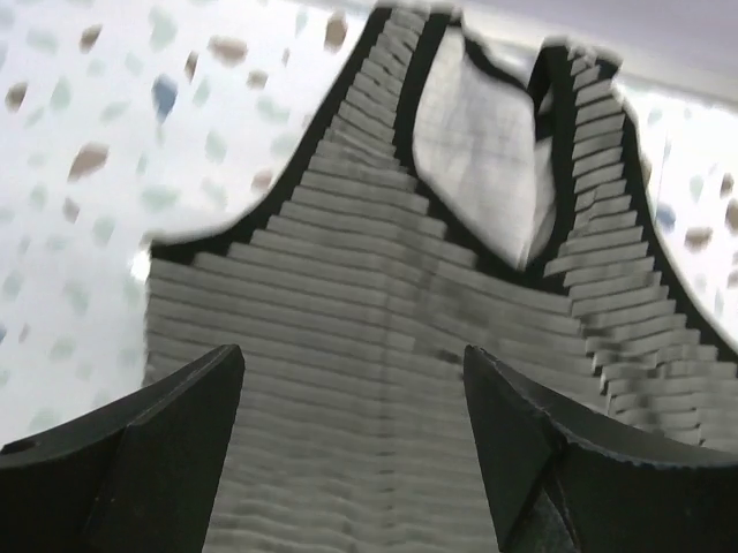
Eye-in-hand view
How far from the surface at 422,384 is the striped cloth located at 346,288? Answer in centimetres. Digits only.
6.9
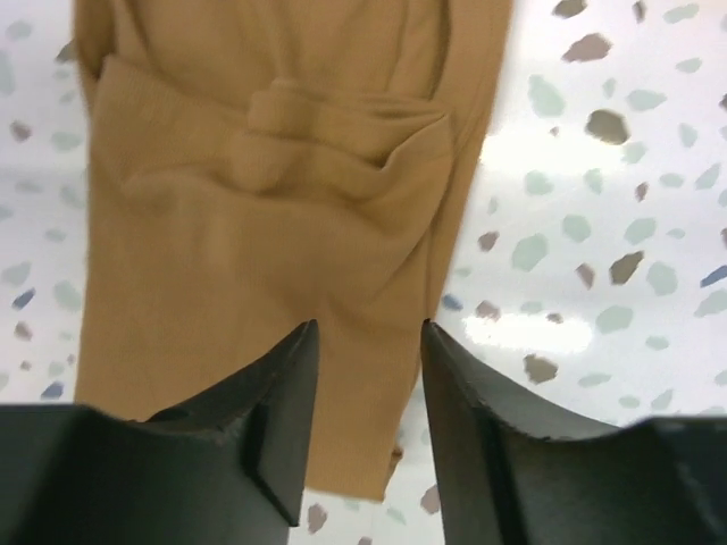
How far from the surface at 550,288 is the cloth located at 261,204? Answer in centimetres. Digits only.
15.2
